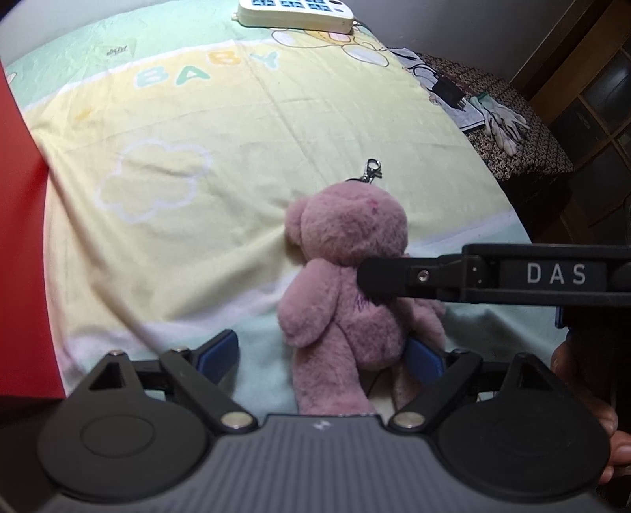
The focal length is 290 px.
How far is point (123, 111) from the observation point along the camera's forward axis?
19.8cm

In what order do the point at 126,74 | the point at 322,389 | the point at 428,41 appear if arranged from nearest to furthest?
the point at 322,389 < the point at 126,74 < the point at 428,41

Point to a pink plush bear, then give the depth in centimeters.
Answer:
[347, 252], 14.6 centimeters

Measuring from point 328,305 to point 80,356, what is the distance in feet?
0.500

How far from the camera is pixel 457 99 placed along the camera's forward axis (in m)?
0.528

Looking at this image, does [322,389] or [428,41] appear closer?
[322,389]

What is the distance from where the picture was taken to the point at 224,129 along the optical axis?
214 mm

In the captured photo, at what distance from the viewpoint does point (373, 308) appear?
0.451 ft

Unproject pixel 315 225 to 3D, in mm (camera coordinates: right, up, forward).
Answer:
(-5, 20, 153)

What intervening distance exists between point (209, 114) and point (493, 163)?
55.0 centimetres

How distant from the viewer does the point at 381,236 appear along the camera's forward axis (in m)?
0.148

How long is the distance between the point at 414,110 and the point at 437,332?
10.24 inches

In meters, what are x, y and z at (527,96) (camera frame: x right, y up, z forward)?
(0.870, 0.720, 0.882)

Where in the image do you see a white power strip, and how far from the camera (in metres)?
[296,12], 0.290 metres

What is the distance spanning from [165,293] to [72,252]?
80mm

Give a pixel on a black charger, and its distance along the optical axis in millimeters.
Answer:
(447,89), 522 millimeters

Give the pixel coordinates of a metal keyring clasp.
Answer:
(373,170)

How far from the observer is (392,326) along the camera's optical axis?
0.137 metres

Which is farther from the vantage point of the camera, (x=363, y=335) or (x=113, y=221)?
(x=113, y=221)

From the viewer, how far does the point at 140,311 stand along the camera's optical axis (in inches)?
5.76

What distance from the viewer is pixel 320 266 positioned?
0.149 meters
